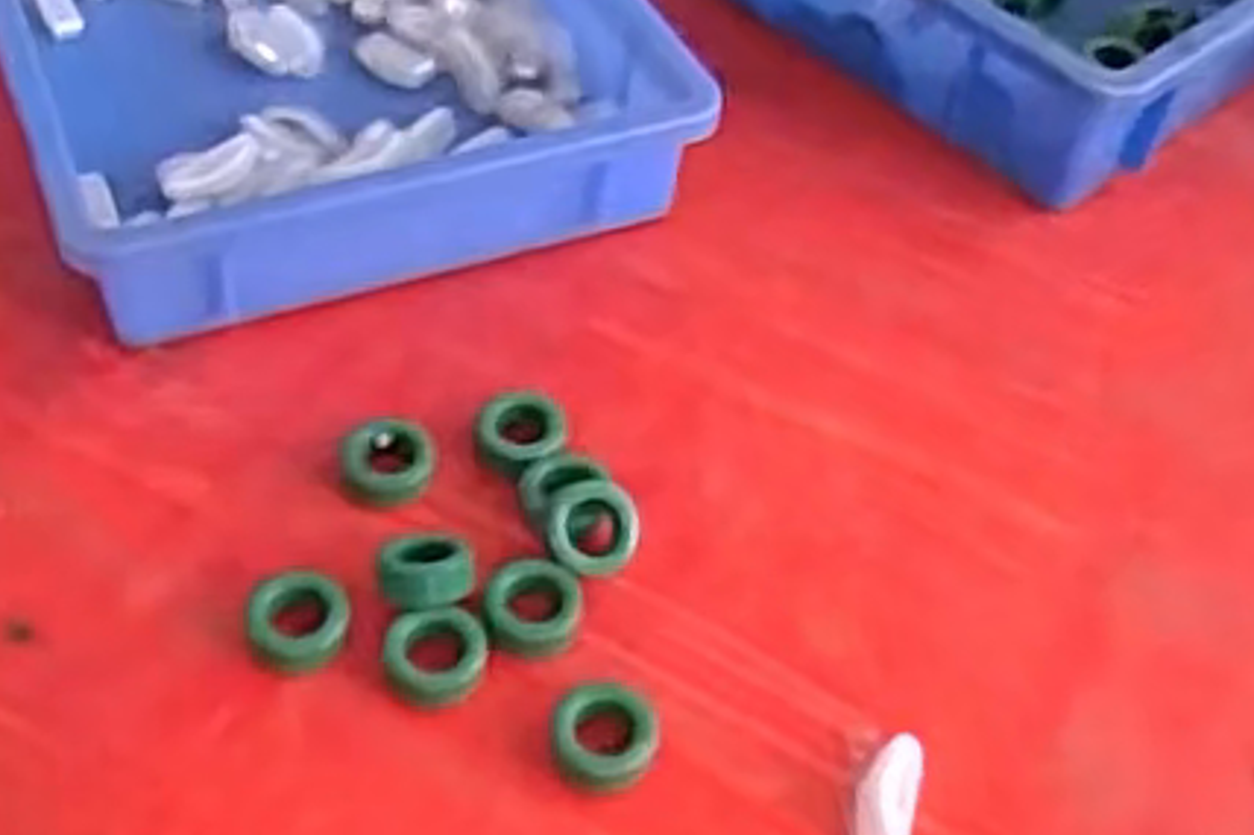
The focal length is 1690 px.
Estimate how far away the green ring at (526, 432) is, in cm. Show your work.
Opposite edges: (473, 431), (568, 431)
True span ≈ 3.2 cm
Span in the image = 568 - 473 = 95 px
Distance from the camera = focal length × true span / span in the image = 1690 × 3.2 / 95 = 56.9 cm
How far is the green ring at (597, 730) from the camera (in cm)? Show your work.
Opposite edges: (548, 736), (660, 736)
True span ≈ 3.3 cm
Span in the image = 660 - 548 = 112 px
Distance from the camera = focal length × true span / span in the image = 1690 × 3.3 / 112 = 49.8 cm
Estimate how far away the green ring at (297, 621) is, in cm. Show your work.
Opposite edges: (242, 621), (351, 621)
True span ≈ 3.3 cm
Span in the image = 351 - 242 = 109 px
Distance from the camera = focal length × true span / span in the image = 1690 × 3.3 / 109 = 51.2 cm
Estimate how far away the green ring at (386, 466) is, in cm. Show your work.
Opposite edges: (336, 459), (435, 459)
True span ≈ 3.3 cm
Span in the image = 435 - 336 = 99 px
Distance from the camera = focal length × true span / span in the image = 1690 × 3.3 / 99 = 56.3 cm
